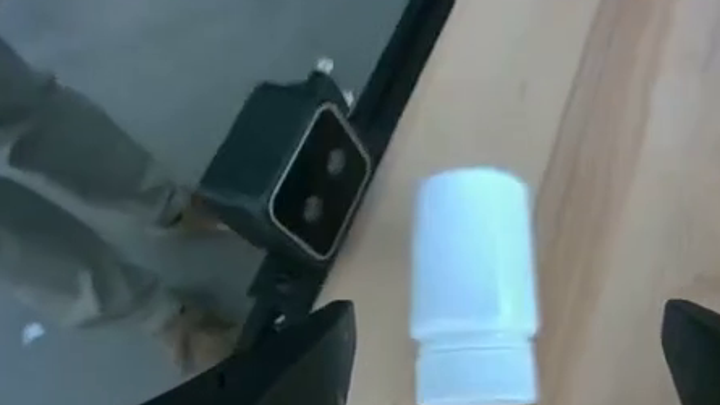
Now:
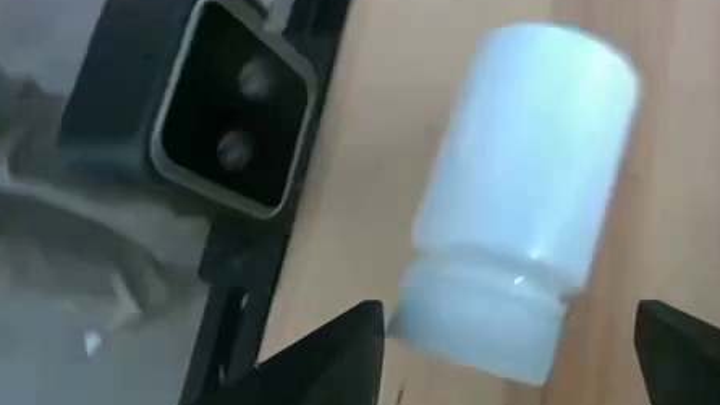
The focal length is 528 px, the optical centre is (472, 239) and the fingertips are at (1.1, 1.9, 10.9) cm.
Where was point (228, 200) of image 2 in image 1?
[301, 243]
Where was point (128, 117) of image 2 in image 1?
[262, 180]
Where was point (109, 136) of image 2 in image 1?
[248, 191]
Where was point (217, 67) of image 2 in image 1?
[317, 149]
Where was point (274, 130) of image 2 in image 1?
[337, 199]
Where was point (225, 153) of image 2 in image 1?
[306, 211]
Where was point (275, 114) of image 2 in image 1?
[341, 187]
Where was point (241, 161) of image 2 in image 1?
[314, 217]
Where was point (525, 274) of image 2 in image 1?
[499, 332]
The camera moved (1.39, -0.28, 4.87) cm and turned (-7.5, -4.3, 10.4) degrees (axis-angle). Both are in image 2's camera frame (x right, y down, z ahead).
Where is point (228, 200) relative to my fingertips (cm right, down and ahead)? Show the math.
Same point in image 1: (301, 243)
Lens distortion: small
Corrected for the turn = (301, 243) rotated by (7.5, 4.3, -10.4) degrees = (340, 201)
Shift in x = 340 - 228 = 112 px
Pixels from centre = 340 - 472 = -132 px
Depth = (focal length × move right - pixels from centre × move ahead) / shift = (528 × 1.39 - (-132) × 4.87) / 112 = (733.92 - (-642.84)) / 112 = 1376.76 / 112 = 12.3 cm
Right of the camera = (x - centre x) × depth / focal length = (228 - 472) × 12.3 / 528 = -5.7 cm
Down from the camera = (y - centre y) × depth / focal length = (200 - 239) × 12.3 / 528 = -0.9 cm
Offset = (right, down, depth) - fingertips = (-5.7, -0.9, 12.3) - (1.1, 1.9, 10.9) = (-6.8, -2.8, 1.4) cm
Between the fingers? no
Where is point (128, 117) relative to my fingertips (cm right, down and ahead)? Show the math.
Same point in image 1: (262, 180)
Lens distortion: small
Corrected for the turn = (262, 180) rotated by (7.5, 4.3, -10.4) degrees = (290, 147)
Shift in x = 290 - 128 = 162 px
Pixels from centre = 290 - 472 = -182 px
Depth = (focal length × move right - pixels from centre × move ahead) / shift = (528 × 1.39 - (-182) × 4.87) / 162 = (733.92 - (-886.34)) / 162 = 1620.26 / 162 = 10.0 cm
Right of the camera = (x - centre x) × depth / focal length = (128 - 472) × 10.0 / 528 = -6.5 cm
Down from the camera = (y - centre y) × depth / focal length = (117 - 239) × 10.0 / 528 = -2.3 cm
Offset = (right, down, depth) - fingertips = (-6.5, -2.3, 10.0) - (1.1, 1.9, 10.9) = (-7.6, -4.2, -0.9) cm
Between the fingers? no
